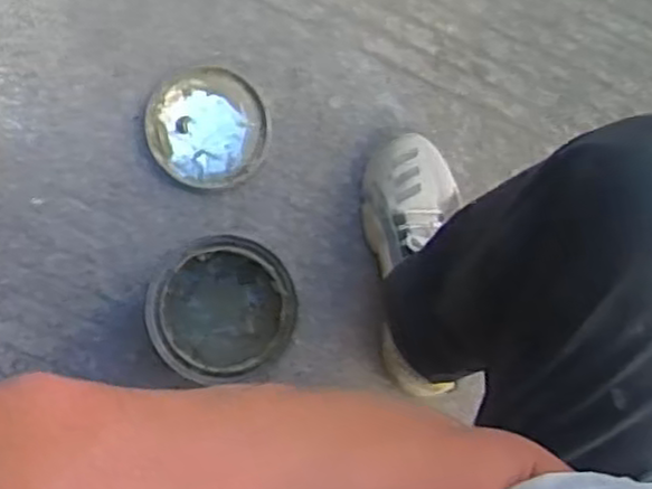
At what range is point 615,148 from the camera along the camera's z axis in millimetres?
429

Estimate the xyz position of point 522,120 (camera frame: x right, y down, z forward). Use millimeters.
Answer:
(205, -129, 870)

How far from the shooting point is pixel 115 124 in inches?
30.86

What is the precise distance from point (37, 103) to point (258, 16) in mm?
232

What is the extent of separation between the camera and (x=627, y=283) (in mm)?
405

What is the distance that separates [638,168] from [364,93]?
44.3cm

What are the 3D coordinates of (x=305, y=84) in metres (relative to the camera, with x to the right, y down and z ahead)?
(-0.021, -0.160, 0.822)

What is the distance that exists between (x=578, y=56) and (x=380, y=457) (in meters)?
0.675

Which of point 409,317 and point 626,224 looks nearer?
point 626,224

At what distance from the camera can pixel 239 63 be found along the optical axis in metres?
0.822

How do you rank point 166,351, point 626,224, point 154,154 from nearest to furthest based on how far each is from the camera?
point 626,224 → point 166,351 → point 154,154

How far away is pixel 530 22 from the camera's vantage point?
0.869m

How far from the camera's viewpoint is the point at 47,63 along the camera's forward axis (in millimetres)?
777

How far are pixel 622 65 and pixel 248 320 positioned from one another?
1.565 ft

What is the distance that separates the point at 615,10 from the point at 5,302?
2.340ft

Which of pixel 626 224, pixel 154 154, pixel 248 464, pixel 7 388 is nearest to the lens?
pixel 7 388

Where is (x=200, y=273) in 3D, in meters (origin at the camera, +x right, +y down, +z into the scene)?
(-0.124, 0.029, 0.798)

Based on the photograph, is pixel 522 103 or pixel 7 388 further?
pixel 522 103

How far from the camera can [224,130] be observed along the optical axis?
31.47 inches

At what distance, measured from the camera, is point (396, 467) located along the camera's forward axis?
0.303m

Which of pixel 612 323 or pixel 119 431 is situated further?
pixel 612 323

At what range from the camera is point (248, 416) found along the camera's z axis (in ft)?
0.897

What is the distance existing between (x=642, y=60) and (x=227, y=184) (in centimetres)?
47.1
